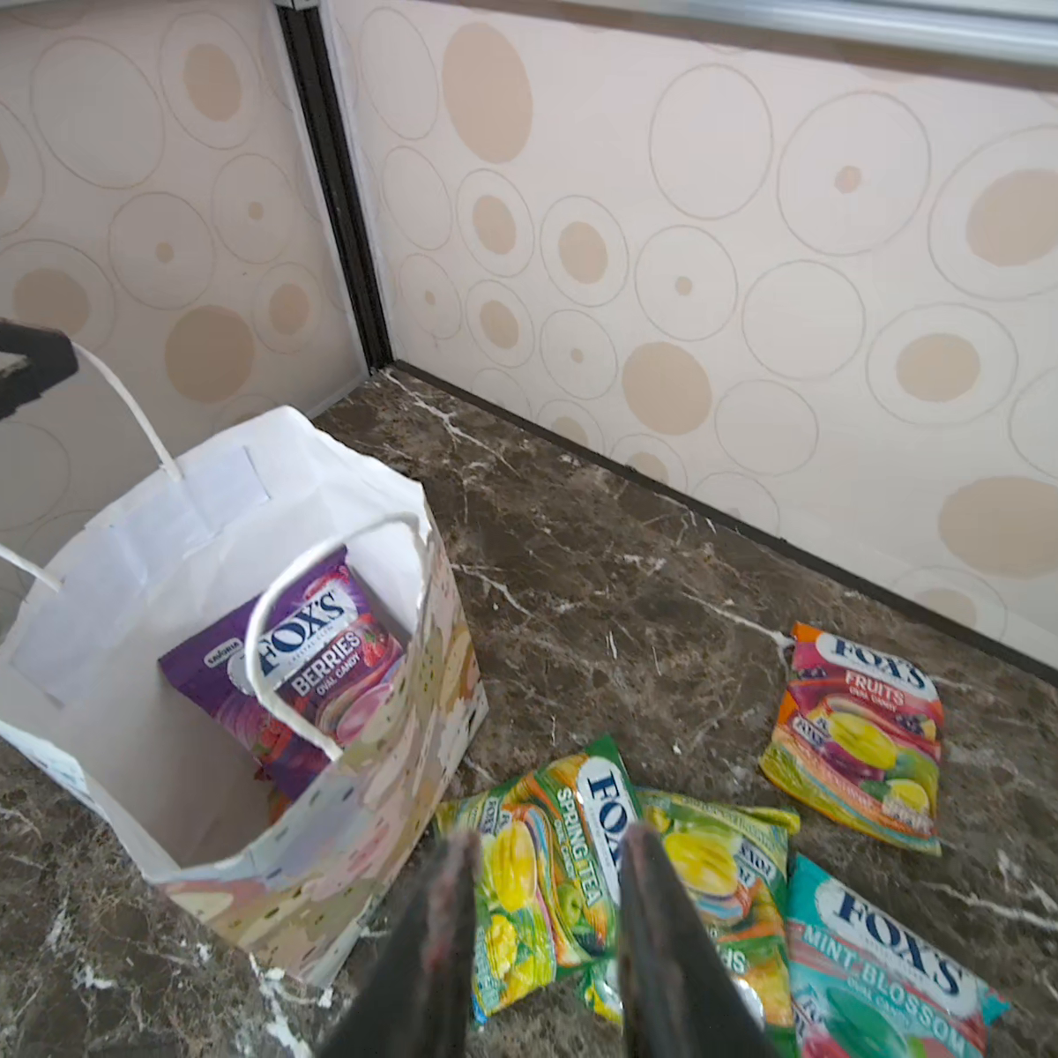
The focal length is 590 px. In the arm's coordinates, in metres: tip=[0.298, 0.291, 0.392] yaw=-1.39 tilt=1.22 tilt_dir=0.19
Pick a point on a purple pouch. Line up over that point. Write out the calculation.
Purple pouch: pixel (332, 655)
Where the gripper would land: (546, 1054)
Error right in the image: about -0.143 m
Error up in the image: about 0.187 m
Image right, in the arm's axes = (cos(yaw), sin(yaw)) = (cos(-1.39), sin(-1.39)) = (0.180, -0.984)
Image up, in the arm's axes = (-sin(yaw), cos(yaw)) = (0.984, 0.180)
Move = error right * image right + error up * image up = -0.143 * (0.180, -0.984) + 0.187 * (0.984, 0.180) = (0.158, 0.174) m
Goal = tip + move = (0.298, 0.291) + (0.158, 0.174) = (0.456, 0.465) m
Length of the move = sqrt(0.158^2 + 0.174^2) = 0.235 m
Lined up before moving (within 0.02 m)? 0.235 >= 0.02, so no
